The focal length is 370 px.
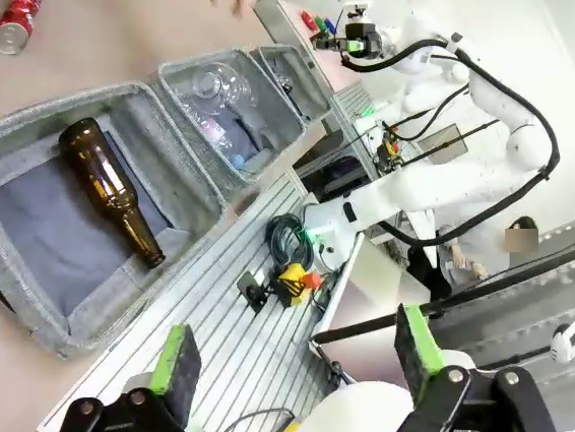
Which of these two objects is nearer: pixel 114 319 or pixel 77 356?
pixel 77 356

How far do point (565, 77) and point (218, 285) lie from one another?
140.36 inches

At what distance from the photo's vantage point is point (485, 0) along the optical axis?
2.572 meters

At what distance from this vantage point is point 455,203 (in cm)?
86.9

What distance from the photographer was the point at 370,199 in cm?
98.2

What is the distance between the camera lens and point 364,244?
125.6cm

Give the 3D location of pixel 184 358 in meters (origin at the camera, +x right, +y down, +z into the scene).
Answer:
(-0.040, 0.055, 0.132)

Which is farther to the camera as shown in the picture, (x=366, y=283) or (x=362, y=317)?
(x=366, y=283)

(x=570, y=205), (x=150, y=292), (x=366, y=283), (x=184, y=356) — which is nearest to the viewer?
(x=184, y=356)

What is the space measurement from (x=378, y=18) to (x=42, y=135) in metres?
3.371

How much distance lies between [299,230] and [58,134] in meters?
0.710

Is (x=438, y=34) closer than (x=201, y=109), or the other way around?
(x=201, y=109)

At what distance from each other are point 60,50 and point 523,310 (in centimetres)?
364.5

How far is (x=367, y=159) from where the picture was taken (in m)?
2.007

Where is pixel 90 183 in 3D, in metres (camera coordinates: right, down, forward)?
(-0.226, -0.039, 0.381)

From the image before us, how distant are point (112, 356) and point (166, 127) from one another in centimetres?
34.2

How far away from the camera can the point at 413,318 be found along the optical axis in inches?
5.36

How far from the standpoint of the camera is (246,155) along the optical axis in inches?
28.39

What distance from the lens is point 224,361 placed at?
654mm

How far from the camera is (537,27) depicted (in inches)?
97.08

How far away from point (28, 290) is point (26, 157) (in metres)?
0.183

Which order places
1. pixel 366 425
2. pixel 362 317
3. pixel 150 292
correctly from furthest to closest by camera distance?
pixel 362 317, pixel 150 292, pixel 366 425

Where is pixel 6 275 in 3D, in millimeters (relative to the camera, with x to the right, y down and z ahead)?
(-235, 48, 242)
